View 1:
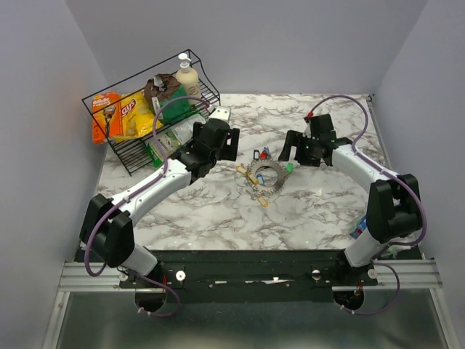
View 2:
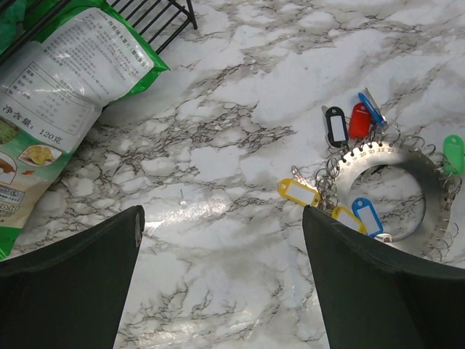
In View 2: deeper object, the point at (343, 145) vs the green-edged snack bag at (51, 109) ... The point at (343, 145)
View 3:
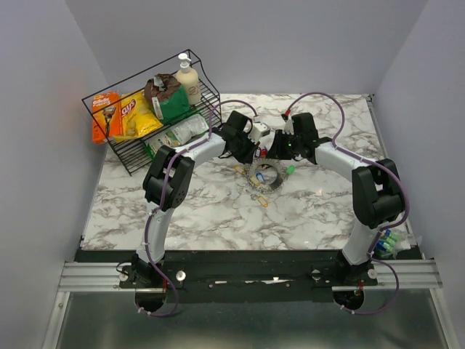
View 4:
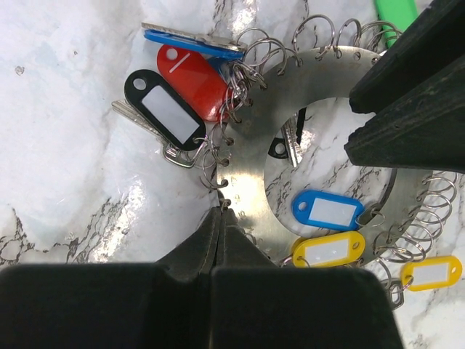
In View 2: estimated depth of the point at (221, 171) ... 13.0 inches
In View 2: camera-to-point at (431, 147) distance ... 12.9 inches
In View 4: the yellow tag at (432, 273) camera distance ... 7.8 inches
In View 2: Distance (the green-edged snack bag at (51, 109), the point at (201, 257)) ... 8.1 inches
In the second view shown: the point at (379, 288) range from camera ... 2.9 inches
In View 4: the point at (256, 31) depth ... 6.1 inches
